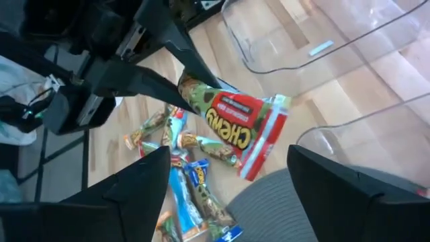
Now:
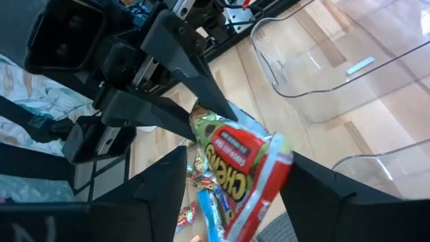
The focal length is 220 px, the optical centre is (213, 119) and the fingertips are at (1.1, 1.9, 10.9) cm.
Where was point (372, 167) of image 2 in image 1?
[328, 138]
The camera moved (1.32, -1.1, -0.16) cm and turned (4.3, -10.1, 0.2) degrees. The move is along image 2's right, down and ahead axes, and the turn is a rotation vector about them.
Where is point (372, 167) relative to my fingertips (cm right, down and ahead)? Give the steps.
Match in image 1: (328, 138)
Lens distortion: small, but there's too little parallax to triangulate reliably
Estimated depth ≈ 27.6 cm
Right of the camera ≈ 20.2 cm
Down from the camera ≈ 6.1 cm
From the fingertips = (right, down, depth) − fingertips = (20.2, 6.1, 27.6) − (1.1, 1.9, 10.9) = (19.1, 4.2, 16.7) cm
Between the fingers? no
